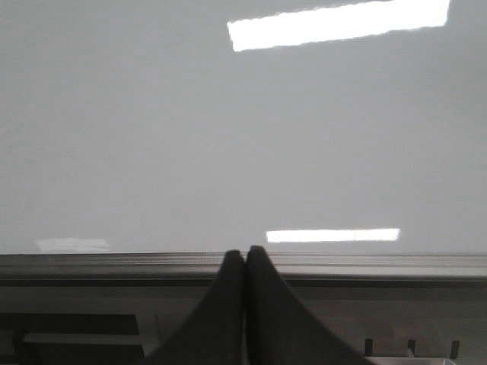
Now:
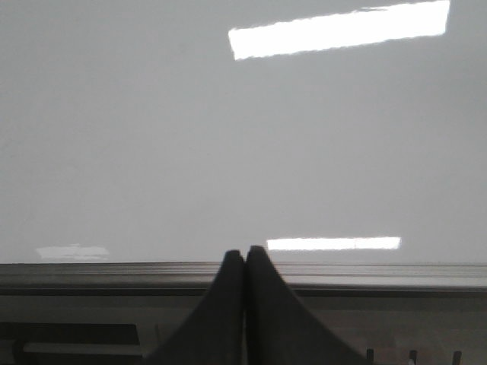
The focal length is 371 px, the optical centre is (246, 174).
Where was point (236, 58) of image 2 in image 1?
[235, 49]
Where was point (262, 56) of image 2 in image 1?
[261, 45]
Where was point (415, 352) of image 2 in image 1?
[413, 341]
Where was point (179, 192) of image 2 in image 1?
[178, 182]
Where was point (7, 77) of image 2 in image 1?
[4, 66]
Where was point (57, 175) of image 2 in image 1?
[55, 165]
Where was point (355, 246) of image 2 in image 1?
[355, 236]
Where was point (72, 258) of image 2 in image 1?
[71, 249]
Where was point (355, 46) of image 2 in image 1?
[356, 34]
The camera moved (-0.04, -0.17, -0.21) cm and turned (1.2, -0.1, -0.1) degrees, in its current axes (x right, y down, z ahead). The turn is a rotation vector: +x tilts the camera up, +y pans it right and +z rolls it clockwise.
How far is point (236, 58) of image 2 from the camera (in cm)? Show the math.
Match in image 1: (235, 49)
Lens distortion: small
Without the rotation = (235, 49) rotated by (-1.2, 0.1, 0.1) degrees = (236, 58)
Shift in x = 236 - 236 = 0 px, too small to triangulate
Depth by eye ~ 34.7 cm
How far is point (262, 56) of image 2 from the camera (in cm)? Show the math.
Match in image 1: (261, 45)
Lens distortion: small
Without the rotation = (261, 45) rotated by (-1.2, 0.1, 0.1) degrees = (262, 54)
Shift in y = 54 - 56 = -2 px, too small to triangulate
Depth by eye ~ 34.3 cm
